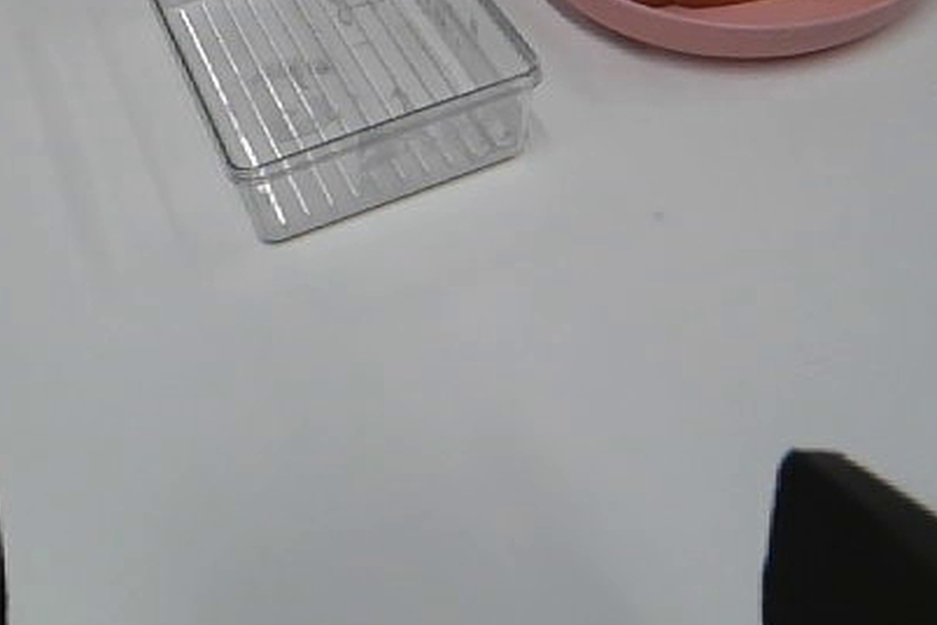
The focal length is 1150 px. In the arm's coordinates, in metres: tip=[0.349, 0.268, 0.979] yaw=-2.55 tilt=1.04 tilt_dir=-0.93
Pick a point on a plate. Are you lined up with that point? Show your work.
Plate: pixel (791, 24)
Spot straight below the gripper: below the picture
Error right in the picture ~ 0.165 m
Error up in the picture ~ 0.331 m
Picture right, in the arm's axes = (cos(yaw), sin(yaw)) = (cos(-2.55), sin(-2.55)) = (-0.830, -0.558)
Picture up, in the arm's axes = (-sin(yaw), cos(yaw)) = (0.558, -0.830)
Move = error right * picture right + error up * picture up = 0.165 * (-0.830, -0.558) + 0.331 * (0.558, -0.830) = (0.048, -0.367) m
New position = tip + move = (0.349, 0.268) + (0.048, -0.367) = (0.397, -0.099) m
Length of the move = sqrt(0.048**2 + (-0.367)**2) = 0.370 m
Lined up (within 0.02 m)? 0.370 >= 0.02, so no
